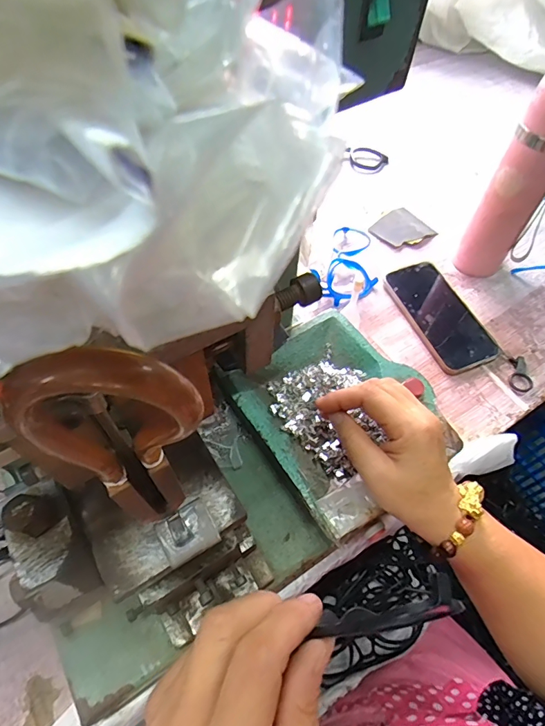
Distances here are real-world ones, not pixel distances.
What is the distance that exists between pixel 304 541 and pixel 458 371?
0.885ft

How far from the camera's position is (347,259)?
1.849 ft

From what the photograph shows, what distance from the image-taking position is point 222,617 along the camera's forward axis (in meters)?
0.185

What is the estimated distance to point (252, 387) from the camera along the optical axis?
40.7 cm

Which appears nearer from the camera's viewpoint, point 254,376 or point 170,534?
point 170,534

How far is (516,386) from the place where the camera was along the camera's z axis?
0.487 metres

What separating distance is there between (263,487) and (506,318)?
38.4 centimetres

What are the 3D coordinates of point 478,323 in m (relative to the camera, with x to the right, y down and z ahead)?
(0.259, -0.049, 0.530)

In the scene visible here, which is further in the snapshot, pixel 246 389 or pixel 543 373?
pixel 543 373

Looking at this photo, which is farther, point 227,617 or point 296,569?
point 296,569

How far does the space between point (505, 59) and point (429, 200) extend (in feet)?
1.165

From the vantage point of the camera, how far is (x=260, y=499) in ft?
1.226

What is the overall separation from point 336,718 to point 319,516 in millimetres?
198

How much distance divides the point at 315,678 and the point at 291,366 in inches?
10.95

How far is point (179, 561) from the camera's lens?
215 mm

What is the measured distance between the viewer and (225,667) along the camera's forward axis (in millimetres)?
175

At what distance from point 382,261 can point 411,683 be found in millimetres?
482

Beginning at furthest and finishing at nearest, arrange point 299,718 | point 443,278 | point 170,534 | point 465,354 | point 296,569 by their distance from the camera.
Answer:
point 443,278, point 465,354, point 296,569, point 170,534, point 299,718

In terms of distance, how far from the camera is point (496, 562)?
0.986 feet

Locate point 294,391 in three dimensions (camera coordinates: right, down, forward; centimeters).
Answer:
(2.1, 2.7, 40.7)

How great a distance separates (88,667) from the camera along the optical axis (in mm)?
305

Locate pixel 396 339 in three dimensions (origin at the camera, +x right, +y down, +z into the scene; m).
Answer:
(0.154, -0.029, 0.524)

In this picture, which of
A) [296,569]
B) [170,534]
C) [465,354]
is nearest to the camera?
[170,534]
